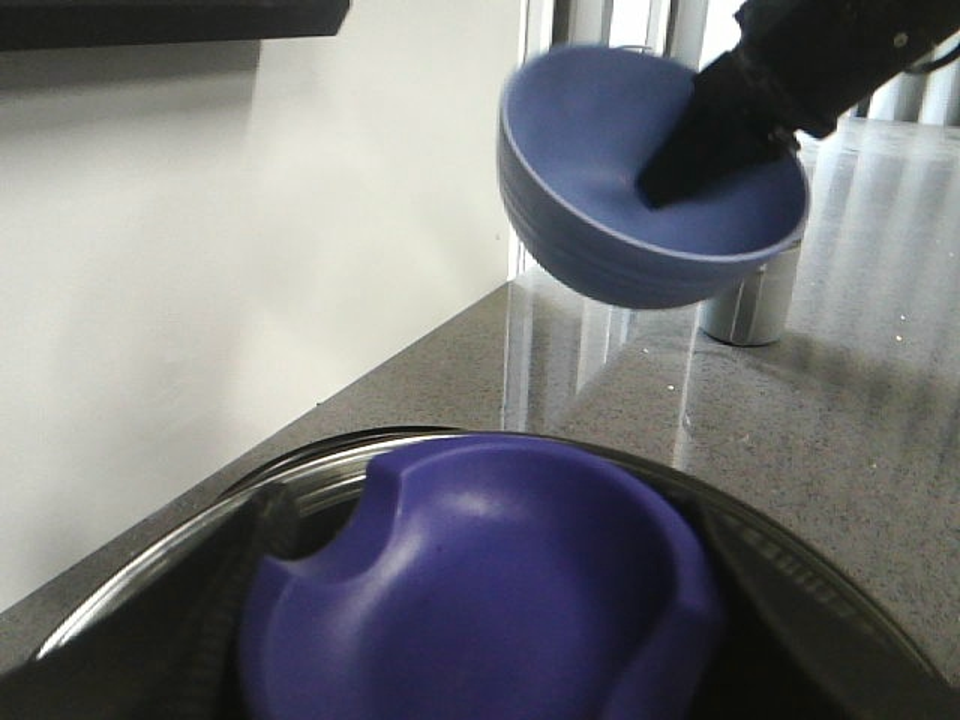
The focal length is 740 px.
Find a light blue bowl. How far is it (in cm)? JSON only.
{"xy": [588, 113], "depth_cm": 39.2}
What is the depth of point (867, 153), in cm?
165.9
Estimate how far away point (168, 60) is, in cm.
42.9
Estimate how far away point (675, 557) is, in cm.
9.1
